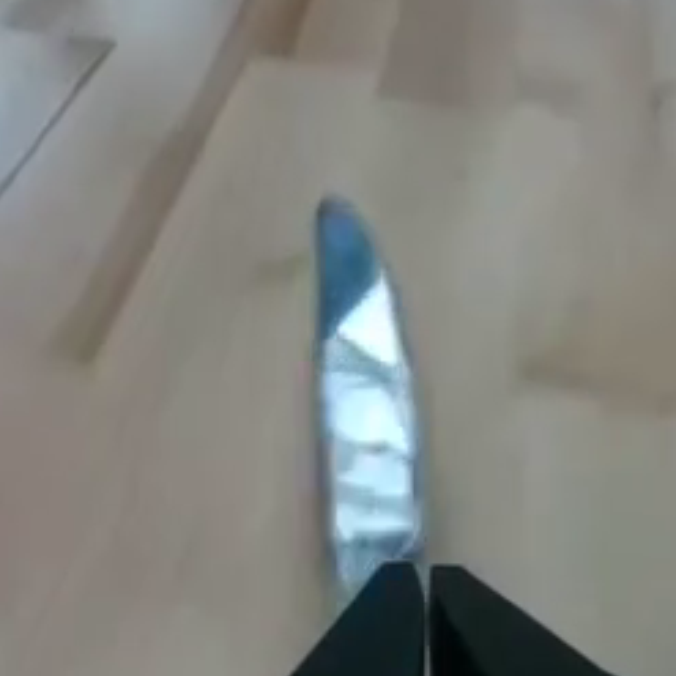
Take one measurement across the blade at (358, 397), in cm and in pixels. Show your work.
Actual size ~ 1.8 cm
Endpoints: (318, 400), (411, 394)
Apparent size = sqrt((411 - 318)**2 + (400 - 394)**2) = 93 px
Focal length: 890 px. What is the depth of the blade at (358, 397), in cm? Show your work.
Distance from the camera = focal length * actual size / apparent size = 890 * 1.8 / 93 = 17.2 cm
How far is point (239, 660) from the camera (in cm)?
14.0
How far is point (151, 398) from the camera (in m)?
0.179
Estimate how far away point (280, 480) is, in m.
0.166
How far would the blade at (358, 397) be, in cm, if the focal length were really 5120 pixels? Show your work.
Distance from the camera = focal length * actual size / apparent size = 5120 * 1.8 / 93 = 99.1 cm
